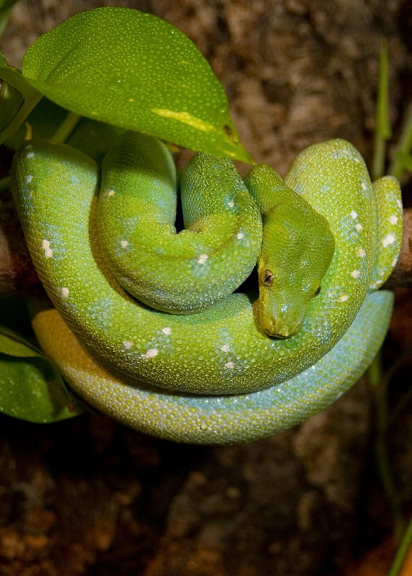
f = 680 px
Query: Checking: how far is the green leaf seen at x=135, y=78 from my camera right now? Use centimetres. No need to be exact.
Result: I'd say 27 cm.
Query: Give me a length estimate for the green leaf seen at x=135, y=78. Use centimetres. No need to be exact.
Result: It comes to about 9 cm.
